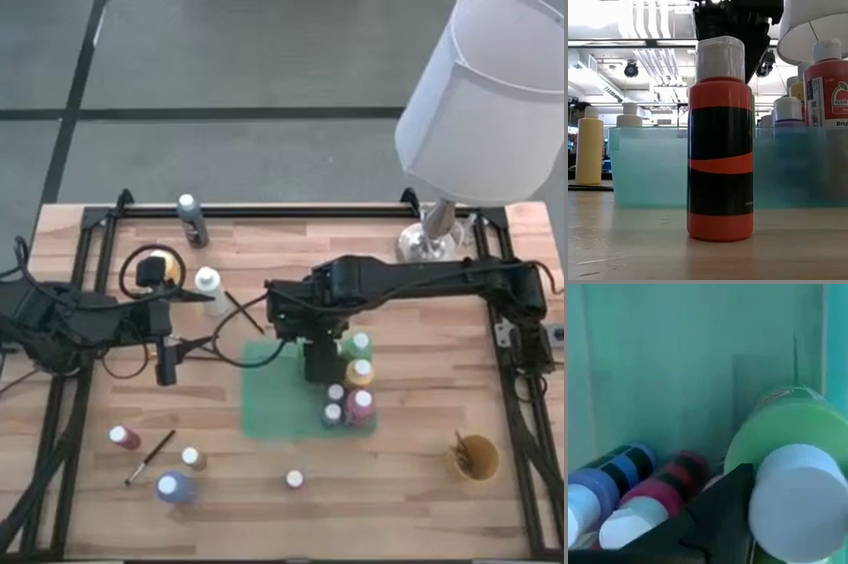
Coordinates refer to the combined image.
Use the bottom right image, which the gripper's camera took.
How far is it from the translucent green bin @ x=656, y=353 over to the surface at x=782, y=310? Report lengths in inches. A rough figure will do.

Between the translucent green bin @ x=656, y=353 and the surface at x=782, y=310, the distance is 4 inches.

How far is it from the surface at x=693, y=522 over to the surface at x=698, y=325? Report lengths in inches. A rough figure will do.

Between the surface at x=693, y=522 and the surface at x=698, y=325, the distance is 8 inches.

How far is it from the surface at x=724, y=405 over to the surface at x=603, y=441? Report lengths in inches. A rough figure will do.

Between the surface at x=724, y=405 and the surface at x=603, y=441, the distance is 4 inches.

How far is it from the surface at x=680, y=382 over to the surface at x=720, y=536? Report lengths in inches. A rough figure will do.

Between the surface at x=680, y=382 and the surface at x=720, y=536, the distance is 8 inches.

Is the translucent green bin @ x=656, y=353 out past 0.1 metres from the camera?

Yep.

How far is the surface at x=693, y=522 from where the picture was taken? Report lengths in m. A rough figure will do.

The estimated depth of the surface at x=693, y=522 from the camera is 0.07 metres.

